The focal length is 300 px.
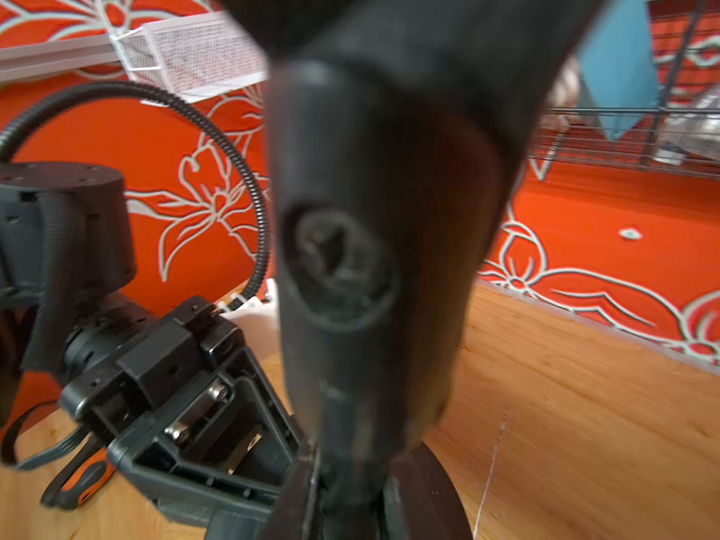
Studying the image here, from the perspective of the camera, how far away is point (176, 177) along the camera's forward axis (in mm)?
559

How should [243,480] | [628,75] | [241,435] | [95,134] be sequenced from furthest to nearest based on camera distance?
[95,134] > [628,75] > [241,435] > [243,480]

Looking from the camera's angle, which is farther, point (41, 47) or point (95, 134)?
point (95, 134)

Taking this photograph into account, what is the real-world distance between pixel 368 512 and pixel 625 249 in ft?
1.69

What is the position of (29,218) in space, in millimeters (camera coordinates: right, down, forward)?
(-159, -23, 141)

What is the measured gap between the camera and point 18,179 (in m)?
0.14

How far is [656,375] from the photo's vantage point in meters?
0.40

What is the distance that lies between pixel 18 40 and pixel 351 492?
0.62 m

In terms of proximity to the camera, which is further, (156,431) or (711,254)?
(711,254)

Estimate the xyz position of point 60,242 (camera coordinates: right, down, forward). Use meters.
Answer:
(-0.150, -0.013, 0.146)

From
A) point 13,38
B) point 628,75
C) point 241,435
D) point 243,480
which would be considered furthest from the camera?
point 13,38

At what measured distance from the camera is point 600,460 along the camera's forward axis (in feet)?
1.12

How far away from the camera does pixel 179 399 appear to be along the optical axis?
5.70 inches

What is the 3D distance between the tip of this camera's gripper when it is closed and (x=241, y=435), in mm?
94

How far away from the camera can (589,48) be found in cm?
23.7

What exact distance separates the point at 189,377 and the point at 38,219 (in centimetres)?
10.2

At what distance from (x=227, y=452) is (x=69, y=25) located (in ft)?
1.89

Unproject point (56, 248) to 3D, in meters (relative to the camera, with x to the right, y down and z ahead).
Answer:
(-0.151, -0.010, 0.146)

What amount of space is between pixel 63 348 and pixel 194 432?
3.75 inches

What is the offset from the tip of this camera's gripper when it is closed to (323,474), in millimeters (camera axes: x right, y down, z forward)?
(-6, -8, -30)

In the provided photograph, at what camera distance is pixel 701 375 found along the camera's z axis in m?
0.40

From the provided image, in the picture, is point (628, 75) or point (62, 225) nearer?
point (62, 225)

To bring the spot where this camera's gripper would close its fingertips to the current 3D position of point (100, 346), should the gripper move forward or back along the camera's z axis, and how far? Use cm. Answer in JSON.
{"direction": "forward", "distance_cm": 7.2}

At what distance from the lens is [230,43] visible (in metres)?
0.45

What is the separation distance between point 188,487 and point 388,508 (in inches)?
4.31

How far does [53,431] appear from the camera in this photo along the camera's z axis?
449mm

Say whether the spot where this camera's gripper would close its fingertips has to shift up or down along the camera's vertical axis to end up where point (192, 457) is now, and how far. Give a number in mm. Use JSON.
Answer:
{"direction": "down", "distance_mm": 31}
